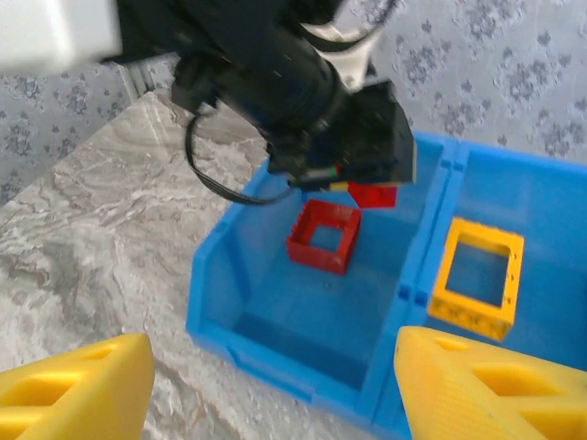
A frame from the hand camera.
the depth at the held brick seen at column 375, row 196?
=> About 30.5 centimetres
What lateral correction lines the TCP up with the held brick seen at column 375, row 196?
=> Right 8.3 centimetres
